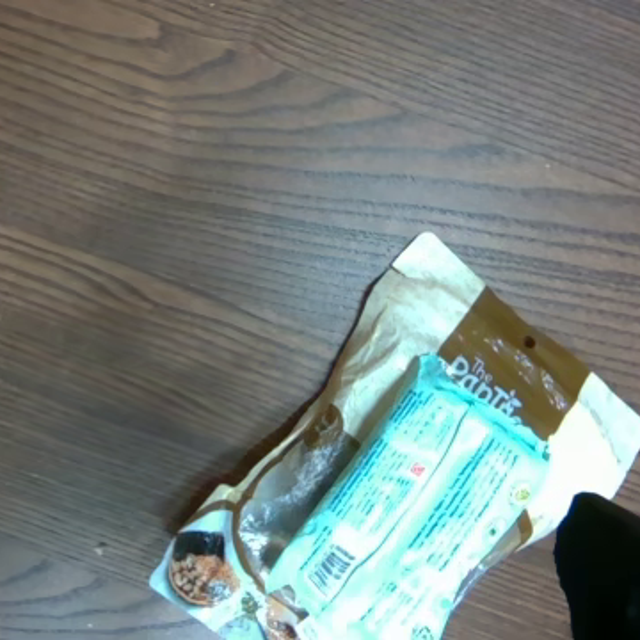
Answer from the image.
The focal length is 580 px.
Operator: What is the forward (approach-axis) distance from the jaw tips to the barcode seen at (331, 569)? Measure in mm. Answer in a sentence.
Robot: Counting only the direction the gripper points, the barcode seen at (331, 569) is ahead of the jaw tips by 110 mm.
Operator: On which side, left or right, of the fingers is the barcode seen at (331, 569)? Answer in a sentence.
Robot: With respect to the fingers, the barcode seen at (331, 569) is located on the right.
